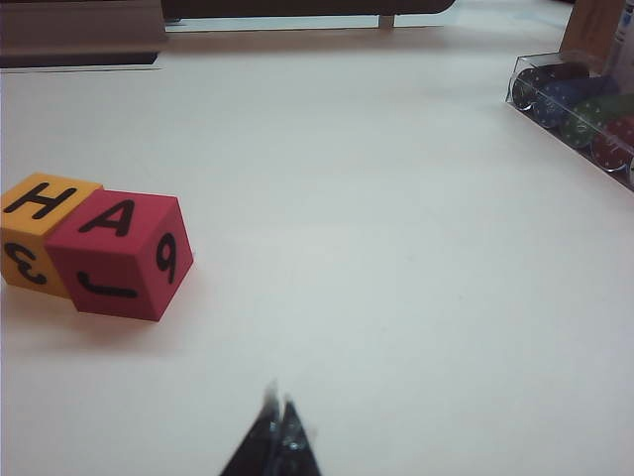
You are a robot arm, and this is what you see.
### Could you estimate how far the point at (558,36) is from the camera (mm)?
671 mm.

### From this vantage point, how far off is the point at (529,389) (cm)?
22.2 cm.

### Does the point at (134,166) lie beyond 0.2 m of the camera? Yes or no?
Yes.

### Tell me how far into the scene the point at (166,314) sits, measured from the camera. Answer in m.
0.258 m.

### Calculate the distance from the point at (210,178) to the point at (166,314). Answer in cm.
14.5 cm.

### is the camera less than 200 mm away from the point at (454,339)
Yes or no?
No.

